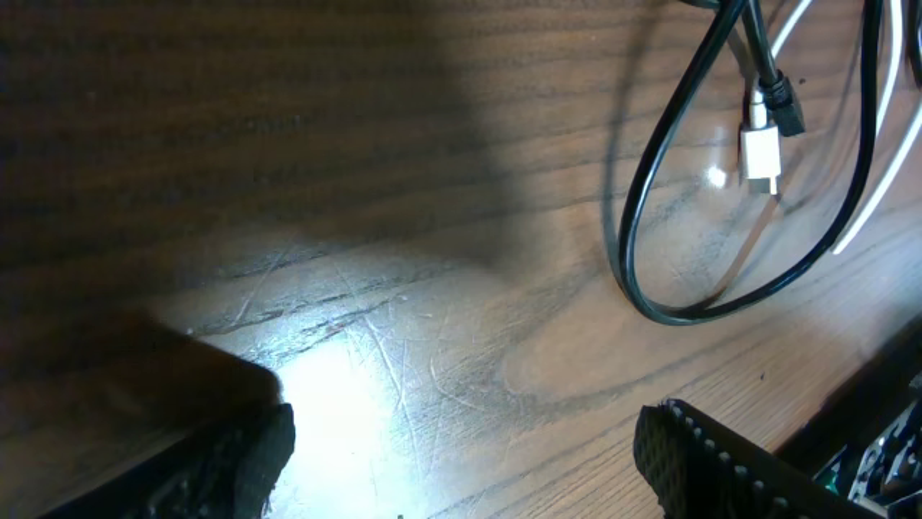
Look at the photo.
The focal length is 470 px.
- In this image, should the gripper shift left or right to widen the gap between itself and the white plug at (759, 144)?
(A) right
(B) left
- B
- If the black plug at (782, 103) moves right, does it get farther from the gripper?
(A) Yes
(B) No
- A
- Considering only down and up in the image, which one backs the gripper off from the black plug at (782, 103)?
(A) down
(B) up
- A
